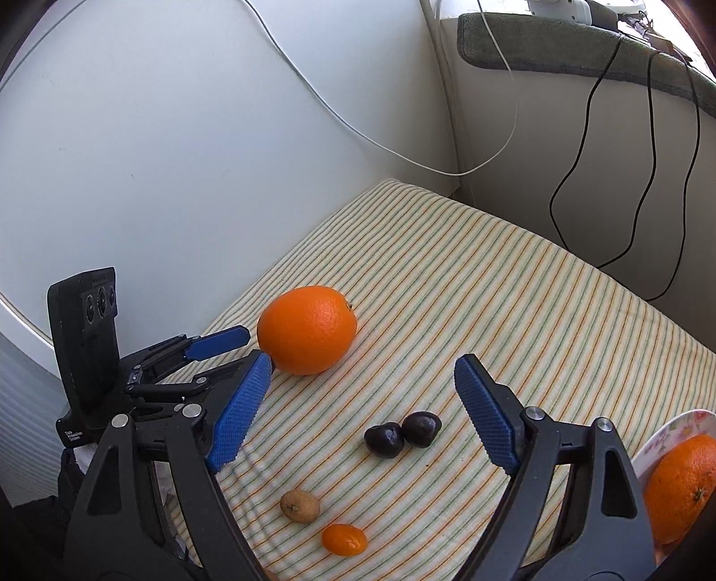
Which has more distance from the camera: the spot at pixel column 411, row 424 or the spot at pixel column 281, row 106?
The spot at pixel column 281, row 106.
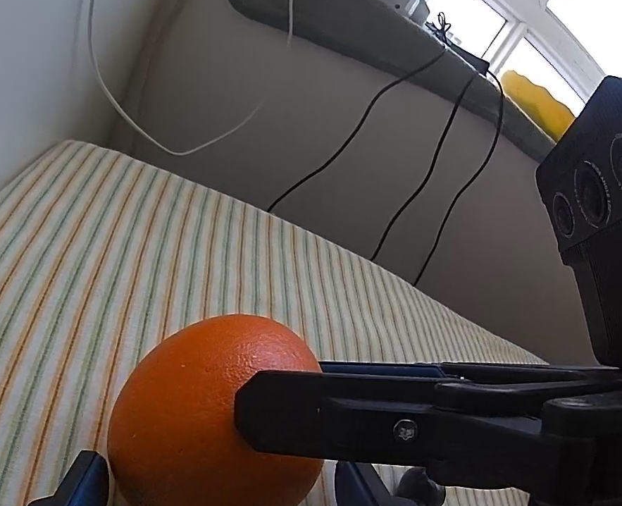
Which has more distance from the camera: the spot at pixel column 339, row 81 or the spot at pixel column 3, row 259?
The spot at pixel column 339, row 81.
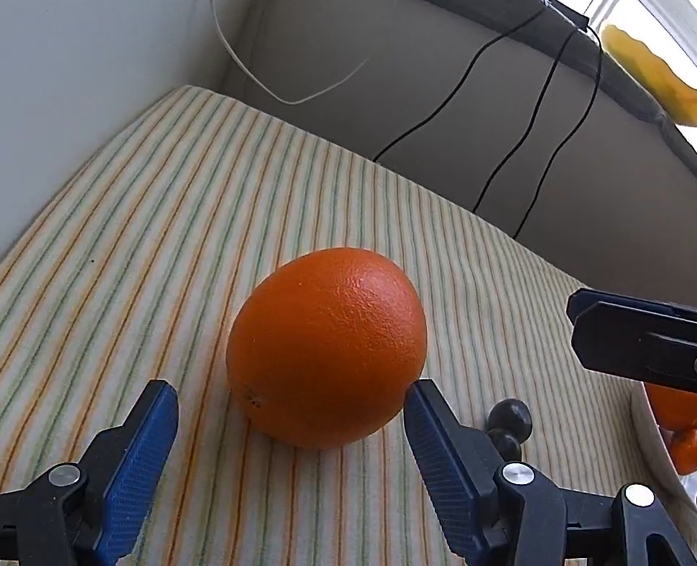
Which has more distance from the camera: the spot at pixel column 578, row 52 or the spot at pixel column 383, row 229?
The spot at pixel column 578, row 52.
